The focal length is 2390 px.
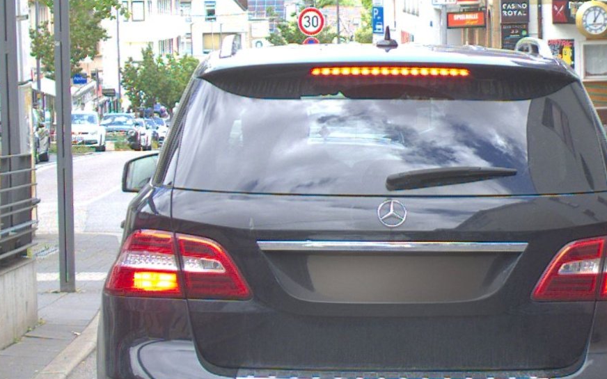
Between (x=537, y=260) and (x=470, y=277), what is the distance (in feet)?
0.71

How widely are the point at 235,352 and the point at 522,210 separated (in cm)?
99

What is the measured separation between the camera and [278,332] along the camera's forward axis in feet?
24.2

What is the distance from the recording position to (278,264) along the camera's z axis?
737cm

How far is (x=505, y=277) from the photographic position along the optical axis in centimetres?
739

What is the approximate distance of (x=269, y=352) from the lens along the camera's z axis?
7344mm

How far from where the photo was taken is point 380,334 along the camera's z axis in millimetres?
7424

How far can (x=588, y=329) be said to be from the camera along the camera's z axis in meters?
7.39

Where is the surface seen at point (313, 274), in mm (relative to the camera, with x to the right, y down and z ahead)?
(32, 261, 7387)

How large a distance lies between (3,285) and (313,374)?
22.6 ft

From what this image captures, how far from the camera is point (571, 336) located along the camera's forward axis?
7.38 m

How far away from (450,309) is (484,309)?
11cm

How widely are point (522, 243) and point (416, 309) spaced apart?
0.39 metres

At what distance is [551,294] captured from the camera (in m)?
7.27

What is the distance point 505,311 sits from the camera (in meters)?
7.39

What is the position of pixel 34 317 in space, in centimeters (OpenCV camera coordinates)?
(-172, 82, 1536)

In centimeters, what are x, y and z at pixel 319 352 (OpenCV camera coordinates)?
(5, 50, 737)

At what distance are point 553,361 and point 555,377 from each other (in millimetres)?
57
